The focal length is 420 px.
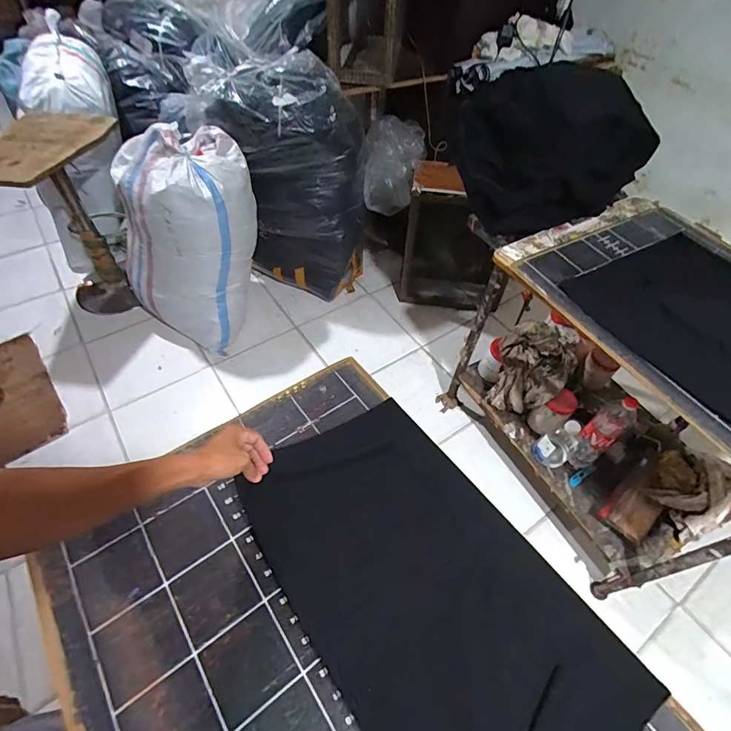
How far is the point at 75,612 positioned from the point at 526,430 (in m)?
1.265

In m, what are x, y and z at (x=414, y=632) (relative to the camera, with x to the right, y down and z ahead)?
(0.066, 0.360, 0.563)

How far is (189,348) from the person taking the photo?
1862mm

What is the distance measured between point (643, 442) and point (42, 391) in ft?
7.703

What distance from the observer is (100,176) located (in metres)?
2.125

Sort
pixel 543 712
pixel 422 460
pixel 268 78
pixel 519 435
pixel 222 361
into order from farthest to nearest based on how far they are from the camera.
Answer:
pixel 222 361 → pixel 268 78 → pixel 519 435 → pixel 422 460 → pixel 543 712

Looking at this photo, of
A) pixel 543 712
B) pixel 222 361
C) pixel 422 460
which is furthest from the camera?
pixel 222 361

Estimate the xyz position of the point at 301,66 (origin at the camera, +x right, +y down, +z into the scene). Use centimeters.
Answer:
(-21.5, -100.5, 140.7)

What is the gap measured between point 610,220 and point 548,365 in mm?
457

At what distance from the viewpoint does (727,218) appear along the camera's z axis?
1.872m

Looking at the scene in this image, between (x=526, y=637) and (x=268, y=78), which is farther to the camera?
(x=268, y=78)

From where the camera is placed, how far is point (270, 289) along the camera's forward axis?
2.072 meters

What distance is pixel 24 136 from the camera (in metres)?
2.029

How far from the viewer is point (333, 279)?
2008mm

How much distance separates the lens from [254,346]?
1.869m

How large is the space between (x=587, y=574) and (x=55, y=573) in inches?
54.04

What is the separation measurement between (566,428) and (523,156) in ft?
2.486

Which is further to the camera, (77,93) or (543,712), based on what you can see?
(77,93)

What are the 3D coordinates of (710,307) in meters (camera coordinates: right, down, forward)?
(0.759, -0.128, 0.920)

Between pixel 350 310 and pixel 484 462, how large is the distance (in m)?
0.912

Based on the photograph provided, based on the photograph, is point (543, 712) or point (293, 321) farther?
point (293, 321)

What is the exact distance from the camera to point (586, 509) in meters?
1.242

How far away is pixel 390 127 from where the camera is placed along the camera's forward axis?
196.5cm
